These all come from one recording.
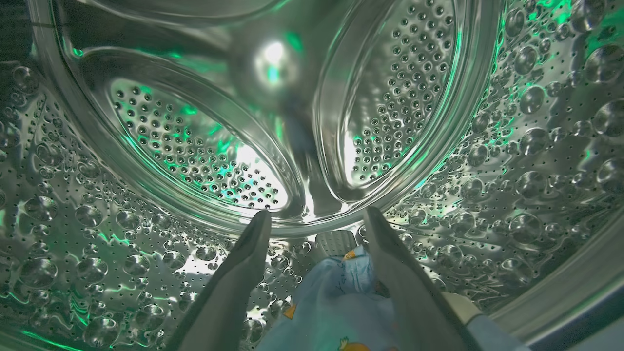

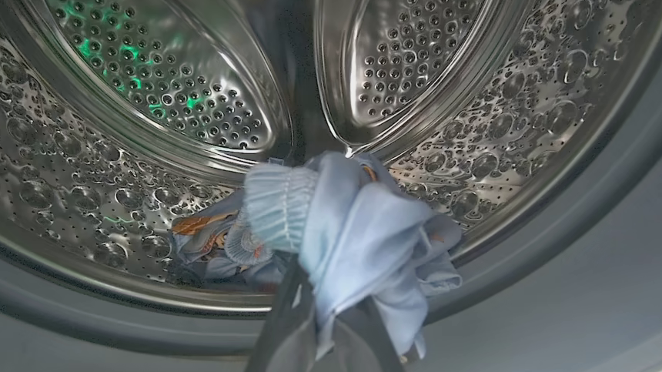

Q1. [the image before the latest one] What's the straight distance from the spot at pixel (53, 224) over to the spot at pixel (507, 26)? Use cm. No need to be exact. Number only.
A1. 49

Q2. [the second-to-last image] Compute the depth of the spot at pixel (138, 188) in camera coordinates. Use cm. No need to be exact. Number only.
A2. 32

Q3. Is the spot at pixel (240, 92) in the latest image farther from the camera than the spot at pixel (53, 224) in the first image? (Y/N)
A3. Y

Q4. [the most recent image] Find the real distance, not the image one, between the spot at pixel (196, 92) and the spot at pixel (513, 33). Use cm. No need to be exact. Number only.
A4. 32

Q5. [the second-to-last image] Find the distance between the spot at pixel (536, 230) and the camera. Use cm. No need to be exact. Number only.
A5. 20

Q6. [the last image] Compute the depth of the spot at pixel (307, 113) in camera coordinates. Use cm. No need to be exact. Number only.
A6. 45

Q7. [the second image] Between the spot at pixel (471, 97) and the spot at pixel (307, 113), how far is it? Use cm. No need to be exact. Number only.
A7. 18

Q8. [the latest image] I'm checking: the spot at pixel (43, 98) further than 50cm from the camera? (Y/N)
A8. N

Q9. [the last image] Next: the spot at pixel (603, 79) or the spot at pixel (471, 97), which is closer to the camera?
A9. spot at pixel (603, 79)

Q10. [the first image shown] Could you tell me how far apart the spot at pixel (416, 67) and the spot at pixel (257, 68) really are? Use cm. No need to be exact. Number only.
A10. 20

